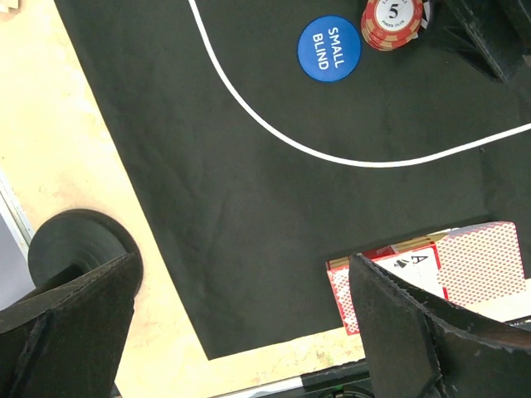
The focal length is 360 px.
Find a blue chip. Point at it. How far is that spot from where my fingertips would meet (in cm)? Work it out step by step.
Where the fingertips would meet: pixel (243, 260), depth ≈ 14.8 cm
Blue chip: pixel (328, 49), depth ≈ 27.5 cm
Ahead = object depth − fingertip depth = 27.5 − 14.8 = 12.7 cm
Right of the fingertips ≈ 5.9 cm
Down from the fingertips ≈ -14.3 cm
Straight-line distance = √(ahead² + right² + down²) = √(12.7² + 5.9² + (-14.3)²) = 20.0 cm
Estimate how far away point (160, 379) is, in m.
0.371
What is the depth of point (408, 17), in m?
0.253
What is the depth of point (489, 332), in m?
0.072
